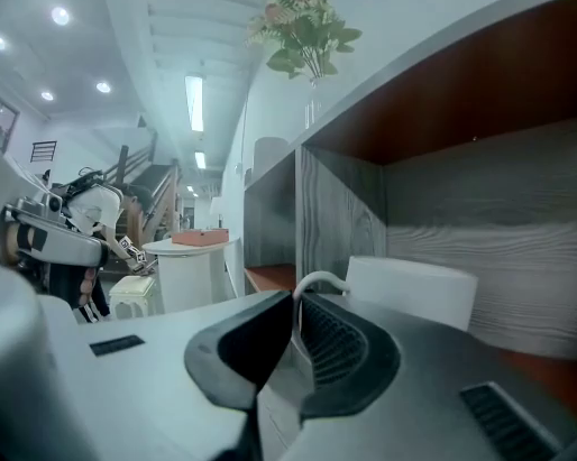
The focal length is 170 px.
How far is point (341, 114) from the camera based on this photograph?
101mm

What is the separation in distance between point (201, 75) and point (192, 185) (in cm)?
277.9

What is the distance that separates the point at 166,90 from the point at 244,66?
1326 millimetres

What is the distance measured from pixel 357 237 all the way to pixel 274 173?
16.5 cm

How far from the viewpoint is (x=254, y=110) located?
114.5 centimetres

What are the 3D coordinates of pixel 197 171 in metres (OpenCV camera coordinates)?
(-2.190, -1.357, 3.626)

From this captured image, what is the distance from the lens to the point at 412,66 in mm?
48

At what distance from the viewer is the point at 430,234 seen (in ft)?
0.511

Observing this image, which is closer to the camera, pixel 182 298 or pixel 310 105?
pixel 310 105

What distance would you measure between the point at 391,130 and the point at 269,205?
1.259 ft

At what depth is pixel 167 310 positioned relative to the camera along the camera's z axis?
92.5 centimetres

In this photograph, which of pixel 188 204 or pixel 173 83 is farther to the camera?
pixel 188 204

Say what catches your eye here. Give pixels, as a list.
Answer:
- plain white ceramic cup [411, 288]

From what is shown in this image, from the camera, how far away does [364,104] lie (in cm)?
8.7

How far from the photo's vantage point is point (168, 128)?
2.764 m

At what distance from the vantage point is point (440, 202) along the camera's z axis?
5.58 inches

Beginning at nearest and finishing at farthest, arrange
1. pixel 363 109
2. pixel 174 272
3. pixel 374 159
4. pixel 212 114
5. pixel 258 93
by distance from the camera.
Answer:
pixel 363 109 → pixel 374 159 → pixel 174 272 → pixel 258 93 → pixel 212 114

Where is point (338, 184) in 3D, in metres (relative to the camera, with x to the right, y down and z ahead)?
(0.053, -0.048, 0.170)
